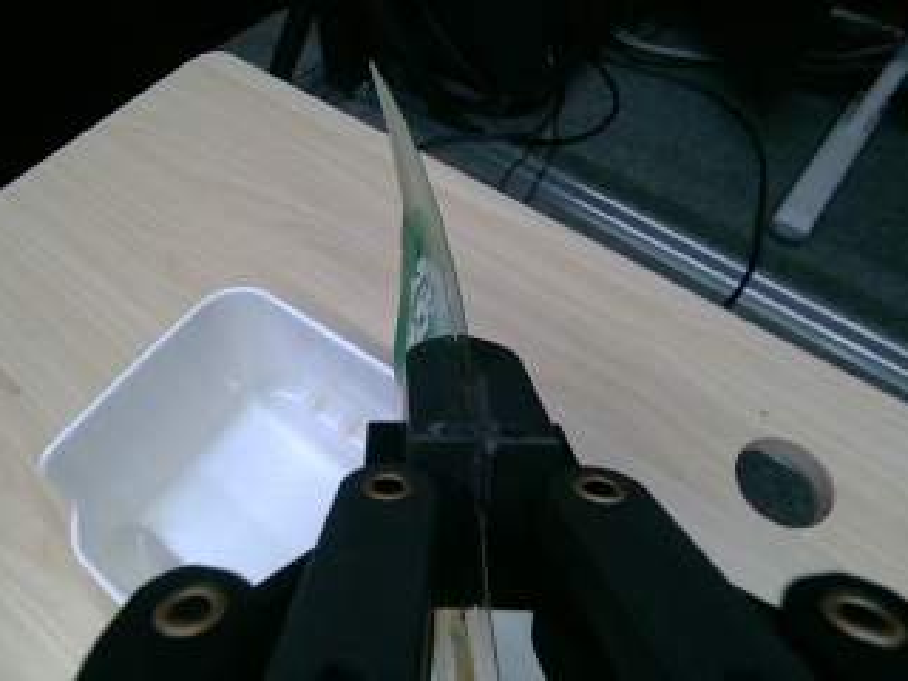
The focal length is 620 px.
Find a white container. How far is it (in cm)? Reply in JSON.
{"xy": [205, 458], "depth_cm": 34.3}
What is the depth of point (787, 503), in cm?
33.0
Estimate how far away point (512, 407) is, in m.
0.087
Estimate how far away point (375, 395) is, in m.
0.302
